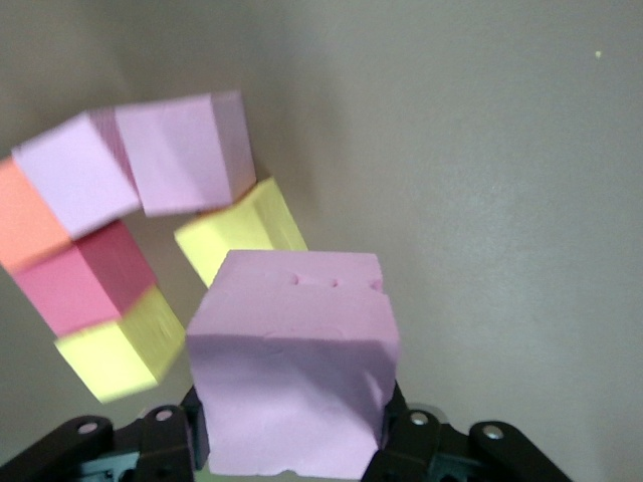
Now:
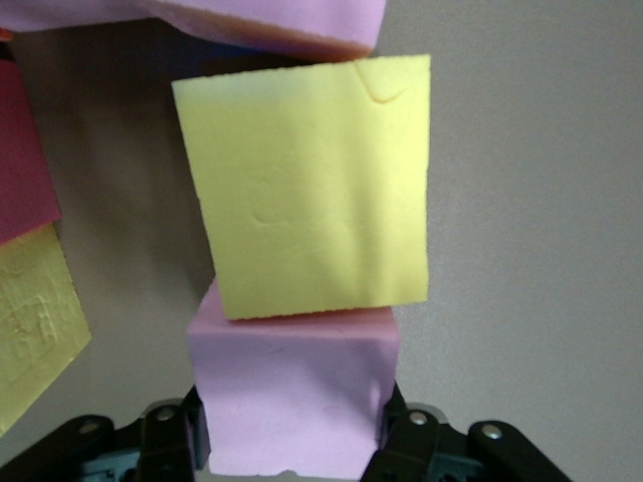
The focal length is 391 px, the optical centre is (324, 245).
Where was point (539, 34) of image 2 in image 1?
[336, 136]
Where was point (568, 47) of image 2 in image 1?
[353, 137]
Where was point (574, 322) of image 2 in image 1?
[429, 269]
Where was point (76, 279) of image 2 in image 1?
[171, 306]
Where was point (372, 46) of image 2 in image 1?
[230, 202]
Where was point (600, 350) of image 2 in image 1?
[453, 281]
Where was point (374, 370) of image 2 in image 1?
moved
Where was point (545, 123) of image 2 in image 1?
[359, 173]
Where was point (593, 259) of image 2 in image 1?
[422, 232]
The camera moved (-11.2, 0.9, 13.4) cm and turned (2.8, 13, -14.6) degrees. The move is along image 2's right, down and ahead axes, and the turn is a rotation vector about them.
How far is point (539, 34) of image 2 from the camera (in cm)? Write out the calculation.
Same point in image 1: (336, 136)
Lens distortion: small
Without the rotation = (336, 136) rotated by (-2.8, -13, 14.6) degrees = (273, 150)
Shift in x = 273 - 539 = -266 px
Pixels from centre = 273 - 324 = -51 px
Depth = (focal length * move right - pixels from centre * move ahead) / shift = (391 * (-11.2) - (-51) * 13.4) / (-266) = (-4379.2 - (-683.4)) / (-266) = -3695.8 / (-266) = 13.9 cm
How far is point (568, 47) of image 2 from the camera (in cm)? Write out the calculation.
Same point in image 1: (353, 137)
Lens distortion: small
Without the rotation = (353, 137) rotated by (-2.8, -13, 14.6) degrees = (289, 156)
Shift in x = 289 - 568 = -279 px
Pixels from centre = 289 - 324 = -35 px
Depth = (focal length * move right - pixels from centre * move ahead) / shift = (391 * (-11.2) - (-35) * 13.4) / (-279) = (-4379.2 - (-469)) / (-279) = -3910.2 / (-279) = 14.0 cm
